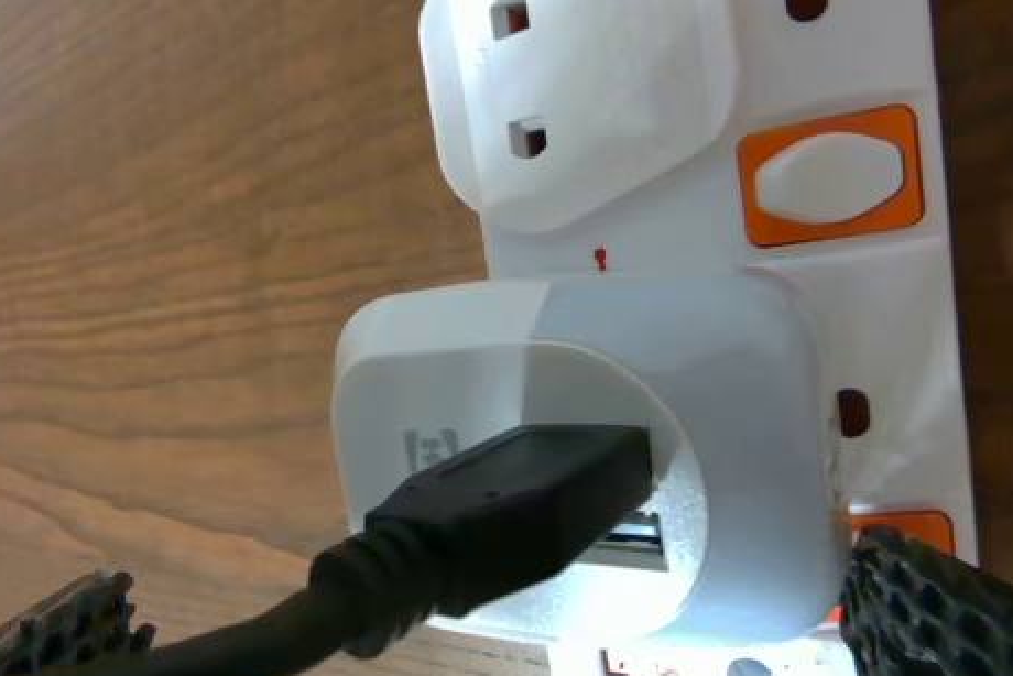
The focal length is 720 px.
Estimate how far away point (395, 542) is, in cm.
5.4
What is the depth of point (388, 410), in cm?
9.6
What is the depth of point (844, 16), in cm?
8.9
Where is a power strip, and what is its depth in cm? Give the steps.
Position in the image: (688, 102)
Edges: (340, 355), (956, 355)
Span in the image = 956 − 340 = 616 px
Physical span ≈ 8.2 cm
Distance from the camera = focal length × physical span / span in the image = 720 × 8.2 / 616 = 9.6 cm
